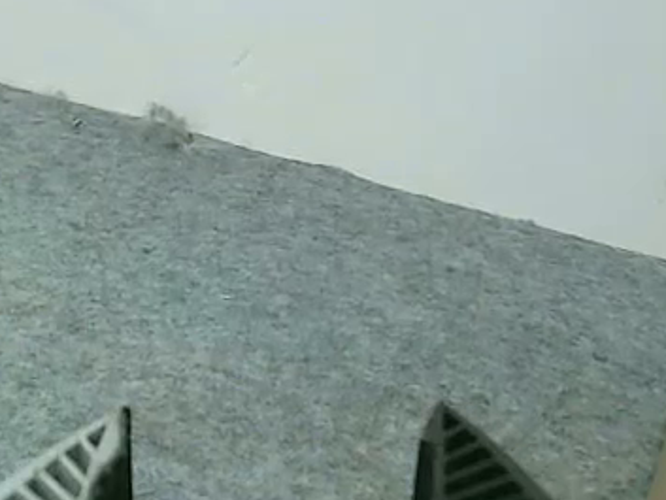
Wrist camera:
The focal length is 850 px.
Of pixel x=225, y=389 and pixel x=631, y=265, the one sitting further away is pixel x=631, y=265.
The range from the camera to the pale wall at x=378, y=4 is 0.493 m.
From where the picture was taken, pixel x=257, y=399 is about 0.335 m away.
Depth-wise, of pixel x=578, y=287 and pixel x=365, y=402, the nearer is pixel x=365, y=402.
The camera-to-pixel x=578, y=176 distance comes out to 0.507 m.
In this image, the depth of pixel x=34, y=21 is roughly 0.553 m.
